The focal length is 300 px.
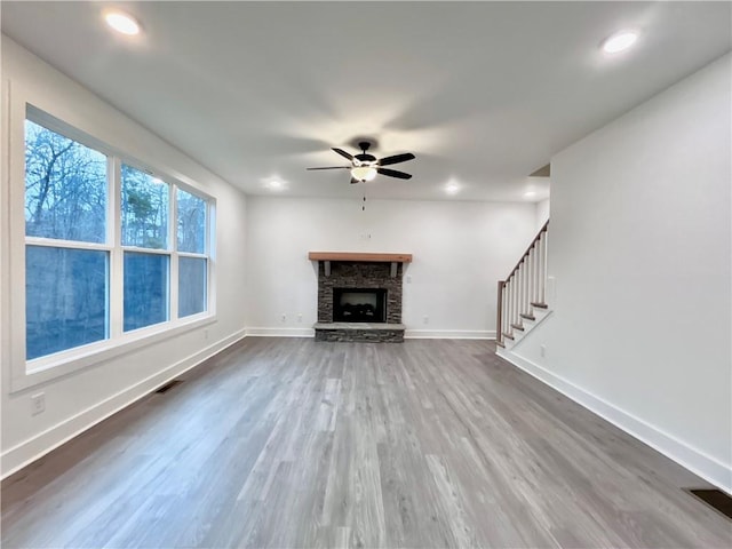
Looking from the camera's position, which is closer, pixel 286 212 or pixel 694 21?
pixel 694 21

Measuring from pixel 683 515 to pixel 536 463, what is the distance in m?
0.69

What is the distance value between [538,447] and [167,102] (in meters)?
3.97

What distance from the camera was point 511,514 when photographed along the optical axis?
1.60 metres

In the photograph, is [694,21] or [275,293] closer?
[694,21]

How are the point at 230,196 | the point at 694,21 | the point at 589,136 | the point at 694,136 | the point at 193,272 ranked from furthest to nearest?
1. the point at 230,196
2. the point at 193,272
3. the point at 589,136
4. the point at 694,136
5. the point at 694,21

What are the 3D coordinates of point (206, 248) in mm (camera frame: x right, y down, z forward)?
(-2356, -380, 4492)

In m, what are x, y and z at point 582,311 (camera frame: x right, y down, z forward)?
(2.18, 0.37, 3.06)

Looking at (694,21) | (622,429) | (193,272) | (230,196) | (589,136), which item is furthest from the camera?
(230,196)

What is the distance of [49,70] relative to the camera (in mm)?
2082

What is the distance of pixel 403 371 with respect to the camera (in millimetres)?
3920

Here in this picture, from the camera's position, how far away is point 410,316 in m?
5.94

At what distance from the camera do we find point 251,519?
1540 mm

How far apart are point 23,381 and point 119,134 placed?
205 centimetres

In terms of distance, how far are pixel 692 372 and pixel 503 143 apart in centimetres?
247

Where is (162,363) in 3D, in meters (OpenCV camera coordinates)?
(-2.22, 0.97, 3.33)

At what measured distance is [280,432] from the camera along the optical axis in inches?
93.1

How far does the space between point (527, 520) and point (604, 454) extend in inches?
41.8

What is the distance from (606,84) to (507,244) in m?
3.99

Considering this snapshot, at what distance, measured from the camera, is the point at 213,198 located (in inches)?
175

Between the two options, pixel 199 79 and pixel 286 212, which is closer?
pixel 199 79

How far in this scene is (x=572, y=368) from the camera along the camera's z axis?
318 cm

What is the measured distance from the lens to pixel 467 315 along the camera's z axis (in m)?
5.95
